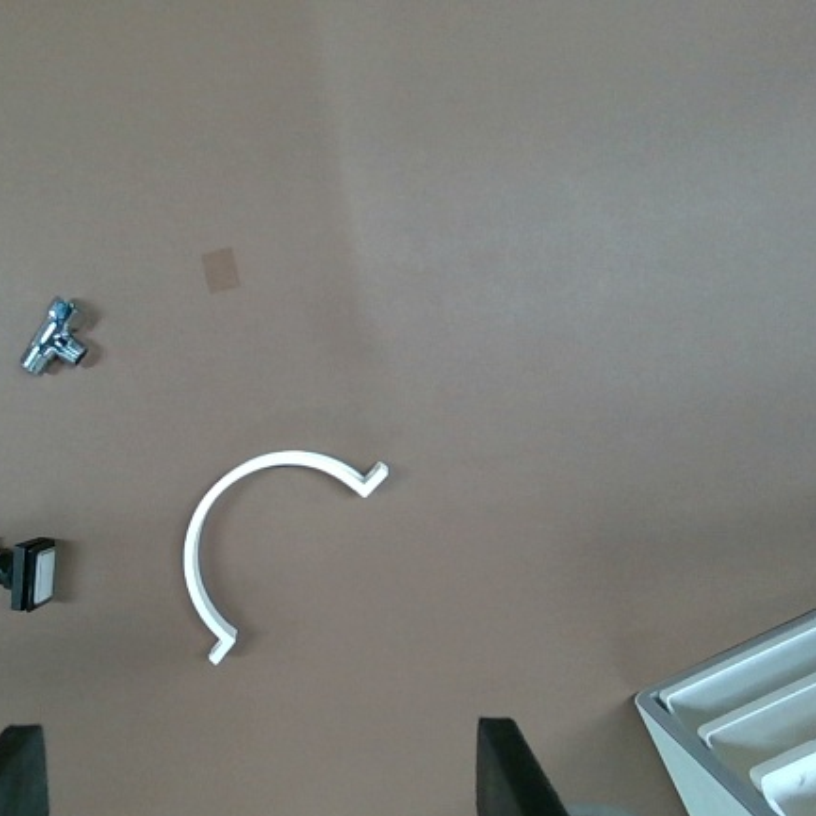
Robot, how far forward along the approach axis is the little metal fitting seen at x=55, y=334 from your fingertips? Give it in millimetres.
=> The little metal fitting seen at x=55, y=334 is 380 mm ahead.
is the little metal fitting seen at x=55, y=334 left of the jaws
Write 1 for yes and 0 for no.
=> 1
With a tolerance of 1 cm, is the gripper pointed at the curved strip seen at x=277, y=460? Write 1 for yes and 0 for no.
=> 0
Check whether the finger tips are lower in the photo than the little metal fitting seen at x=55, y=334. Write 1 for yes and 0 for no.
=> 1.
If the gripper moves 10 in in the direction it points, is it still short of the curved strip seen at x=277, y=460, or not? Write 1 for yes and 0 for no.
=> 1
